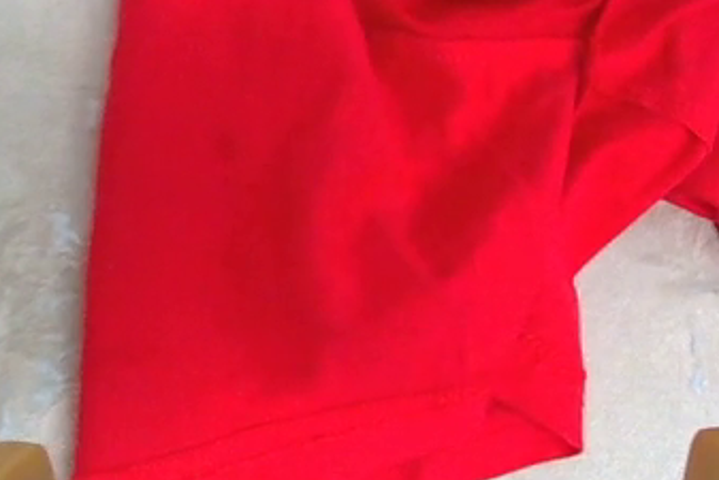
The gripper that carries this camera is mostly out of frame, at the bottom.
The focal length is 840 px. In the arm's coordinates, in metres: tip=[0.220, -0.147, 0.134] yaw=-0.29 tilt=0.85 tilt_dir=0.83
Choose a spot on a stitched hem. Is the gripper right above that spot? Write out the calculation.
Stitched hem: at (325, 464)
Where the gripper would land: (142, 442)
Gap right in the image ≈ 0.044 m
Gap up in the image ≈ -0.005 m
Image right, in the arm's axes = (cos(yaw), sin(yaw)) = (cos(-0.29), sin(-0.29)) = (0.958, -0.286)
Image up, in the arm's axes = (-sin(yaw), cos(yaw)) = (0.286, 0.958)
Move = gap right · image right + gap up · image up = 0.044 · (0.958, -0.286) + (-0.005) · (0.286, 0.958) = (0.041, -0.017) m
Target = tip + move = (0.220, -0.147) + (0.041, -0.017) = (0.261, -0.164) m
Length of the move = √(0.041² + (-0.017)²) = 0.044 m
Lined up (within 0.02 m)? 0.044 ≥ 0.02, so no
